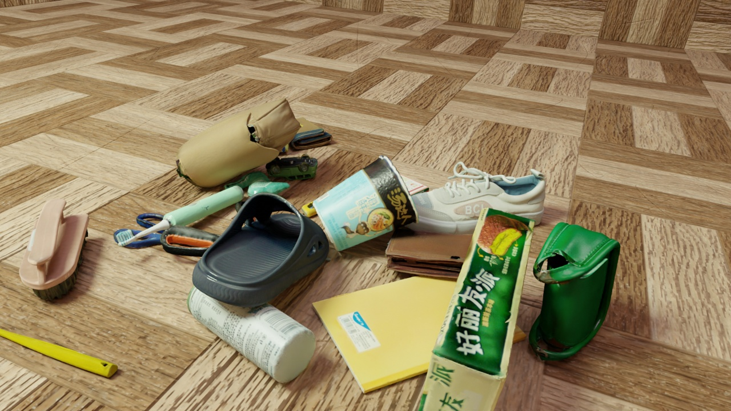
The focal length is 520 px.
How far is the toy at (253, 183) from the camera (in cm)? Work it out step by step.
Edge pixels: (224, 188), (286, 182)
Physical size parallel to the image plane ≈ 10.3 cm
Size in the image = √((286 − 224)² + (188 − 182)²) = 62 px
Depth = focal length × physical size / size in the image = 520 × 10.3 / 62 = 86.4 cm
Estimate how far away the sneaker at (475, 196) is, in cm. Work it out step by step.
Edge pixels: (411, 197), (544, 205)
Physical size parallel to the image plane ≈ 20.4 cm
Size in the image = √((544 − 411)² + (205 − 197)²) = 133 px
Depth = focal length × physical size / size in the image = 520 × 20.4 / 133 = 79.8 cm
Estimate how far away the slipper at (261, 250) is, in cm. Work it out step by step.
Edge pixels: (290, 203), (213, 298)
Physical size parallel to the image plane ≈ 14.6 cm
Size in the image = √((290 − 213)² + (298 − 203)²) = 122 px
Depth = focal length × physical size / size in the image = 520 × 14.6 / 122 = 62.2 cm
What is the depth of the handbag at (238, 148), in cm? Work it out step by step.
Edge pixels: (177, 172), (296, 118)
Physical size parallel to the image plane ≈ 21.5 cm
Size in the image = √((296 − 177)² + (172 − 118)²) = 131 px
Depth = focal length × physical size / size in the image = 520 × 21.5 / 131 = 85.3 cm
